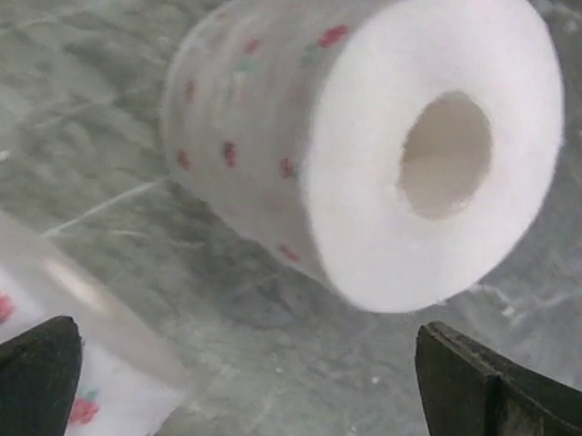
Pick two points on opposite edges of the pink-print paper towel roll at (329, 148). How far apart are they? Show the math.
True size ≈ 15.1 cm
Endpoints: (169, 156), (561, 137)
Size in pixels = √((561 − 169)² + (156 − 137)²) = 392 px
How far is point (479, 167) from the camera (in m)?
0.20
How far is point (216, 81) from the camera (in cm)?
20.8
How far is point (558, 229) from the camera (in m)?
0.43
